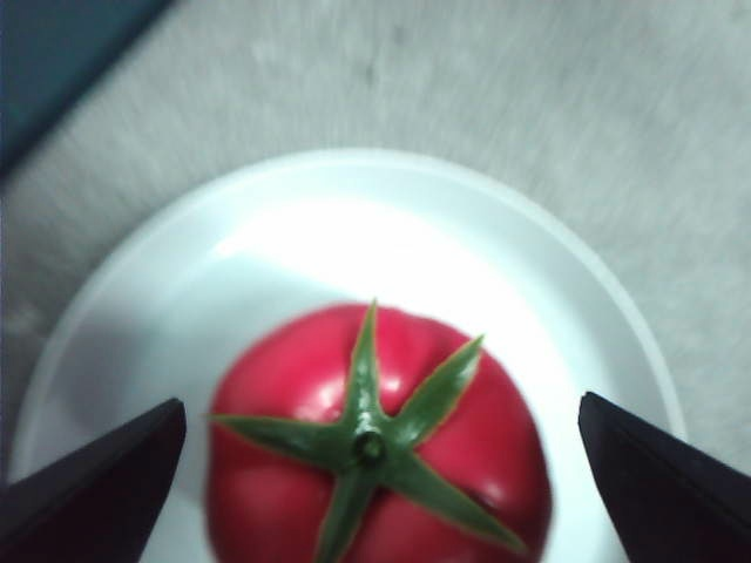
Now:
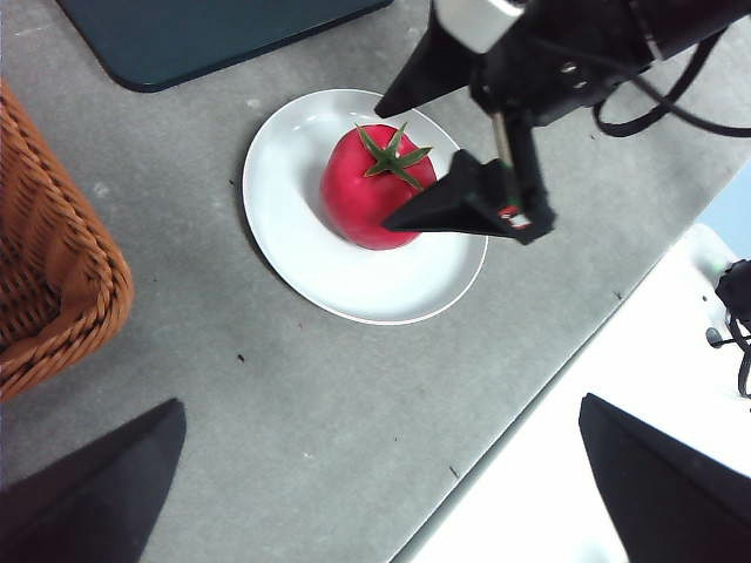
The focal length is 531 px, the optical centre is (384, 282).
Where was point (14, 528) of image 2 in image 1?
on the gripper
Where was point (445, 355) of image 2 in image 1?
out of view
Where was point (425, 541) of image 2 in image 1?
out of view
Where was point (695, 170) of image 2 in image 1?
out of view
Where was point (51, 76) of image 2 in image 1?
out of view
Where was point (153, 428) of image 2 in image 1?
on the gripper
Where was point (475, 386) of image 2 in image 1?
out of view
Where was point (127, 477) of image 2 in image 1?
on the gripper
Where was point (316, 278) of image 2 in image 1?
out of view
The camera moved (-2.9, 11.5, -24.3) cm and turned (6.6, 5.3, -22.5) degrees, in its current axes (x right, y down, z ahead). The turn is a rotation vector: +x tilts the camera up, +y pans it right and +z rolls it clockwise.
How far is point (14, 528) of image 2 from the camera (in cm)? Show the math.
In image 1: it moves with the camera, so can't triangulate
Depth ≈ 7.3 cm
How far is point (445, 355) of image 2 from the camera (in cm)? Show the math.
In image 1: out of view, so can't triangulate
Depth ≈ 38.7 cm
